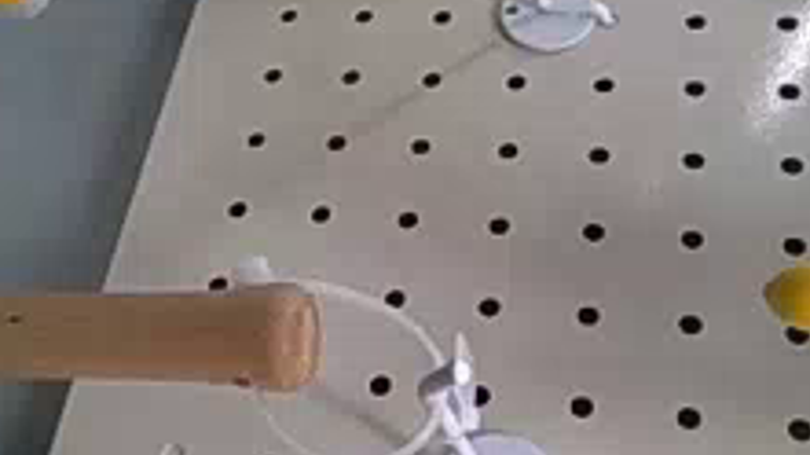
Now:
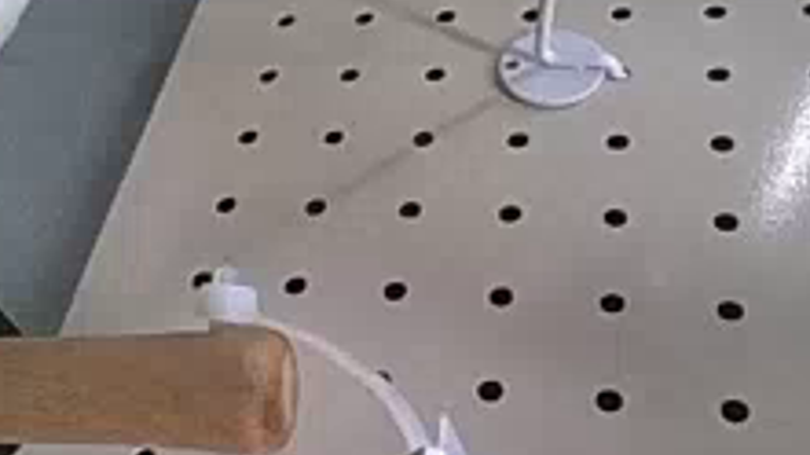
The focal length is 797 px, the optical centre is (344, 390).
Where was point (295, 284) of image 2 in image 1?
[320, 213]
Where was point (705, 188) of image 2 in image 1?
[677, 130]
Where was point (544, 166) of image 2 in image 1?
[538, 108]
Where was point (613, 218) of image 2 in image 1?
[598, 156]
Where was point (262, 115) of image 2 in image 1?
[284, 54]
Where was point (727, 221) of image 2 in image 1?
[694, 160]
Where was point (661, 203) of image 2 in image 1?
[639, 143]
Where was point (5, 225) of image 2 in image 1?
[45, 153]
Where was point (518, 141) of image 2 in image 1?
[516, 83]
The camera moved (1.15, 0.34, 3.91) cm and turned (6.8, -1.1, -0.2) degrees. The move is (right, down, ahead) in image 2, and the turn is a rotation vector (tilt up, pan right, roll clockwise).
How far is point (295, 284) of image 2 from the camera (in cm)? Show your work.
Match in image 1: (320, 213)
Lens distortion: small
With the camera's turn undone = (320, 213) rotated by (-6.8, 1.1, 0.2) degrees = (336, 310)
Disparity in x = 336 − 295 = 41 px
Pixels from centre = 336 − 344 = -8 px
Depth = (focal length × move right − pixels from centre × move ahead) ÷ disparity = (797 × 1.15 − (-8) × 3.91) ÷ 41 = (916.55 − (-31.28)) ÷ 41 = 947.83 ÷ 41 = 23.1 cm
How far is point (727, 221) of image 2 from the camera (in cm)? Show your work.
Match in image 1: (694, 160)
Lens distortion: small
With the camera's turn undone = (694, 160) rotated by (-6.8, 1.1, 0.2) degrees = (703, 259)
Disparity in y = 259 − 221 = 38 px
Pixels from centre = 259 − 390 = -131 px
Depth = (focal length × move down − pixels from centre × move ahead) ÷ disparity = (797 × 0.34 − (-131) × 3.91) ÷ 38 = (270.98 − (-512.21)) ÷ 38 = 783.19 ÷ 38 = 20.6 cm
